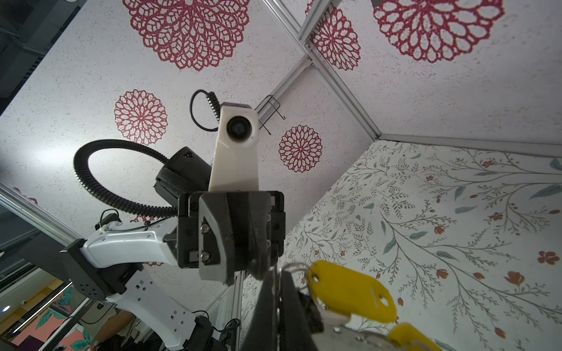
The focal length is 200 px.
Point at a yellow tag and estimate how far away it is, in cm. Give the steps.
Pixel: (350, 291)
Edges: (307, 278), (396, 308)
Span in the image = √((396 − 307)² + (308 − 278)²) = 94 px
Real span ≈ 4.8 cm
Depth = focal length × real span ÷ span in the image = 200 × 4.8 ÷ 94 = 10.2 cm
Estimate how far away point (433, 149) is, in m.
0.473
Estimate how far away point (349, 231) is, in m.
0.501
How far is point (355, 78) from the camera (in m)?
0.621
